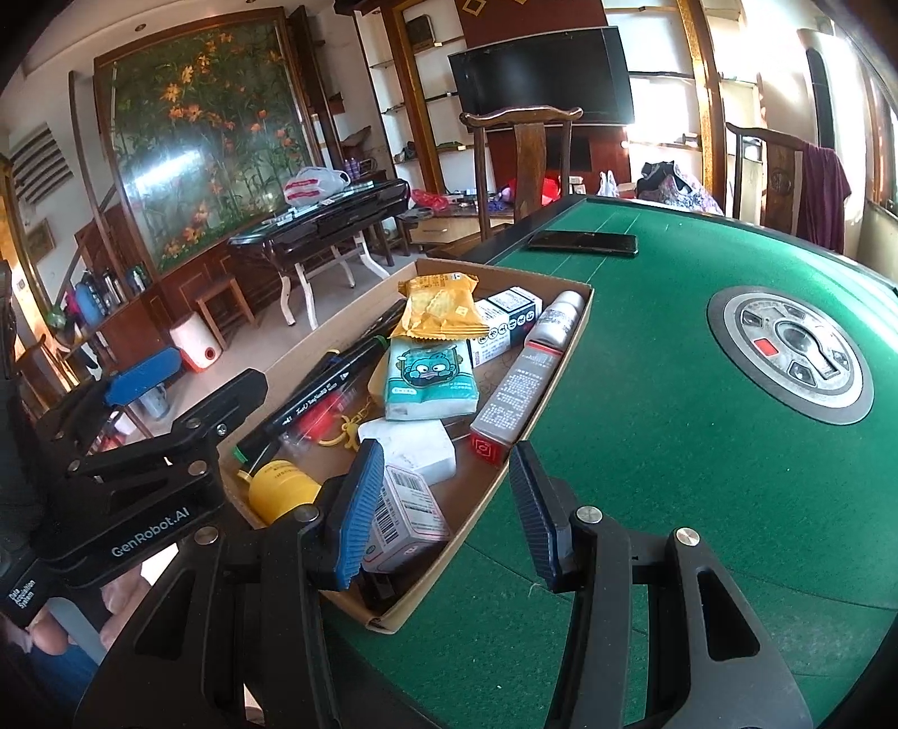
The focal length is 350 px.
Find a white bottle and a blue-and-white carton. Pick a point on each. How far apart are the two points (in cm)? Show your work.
White bottle: pixel (556, 323), depth ~ 25.1 cm
Blue-and-white carton: pixel (503, 326), depth ~ 26.7 cm
Gap across the image ~ 3.9 cm
Depth gap = 26.7 - 25.1 = 1.6 cm
Distance = sqrt(gap across the image**2 + depth gap**2) = sqrt(3.9**2 + 1.6**2) = 4.2 cm
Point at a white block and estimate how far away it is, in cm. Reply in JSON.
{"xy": [416, 446], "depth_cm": 19.2}
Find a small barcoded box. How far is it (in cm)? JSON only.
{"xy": [404, 516], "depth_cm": 14.4}
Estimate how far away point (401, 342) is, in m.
0.240
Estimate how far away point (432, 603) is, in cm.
14.7
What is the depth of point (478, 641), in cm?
12.6
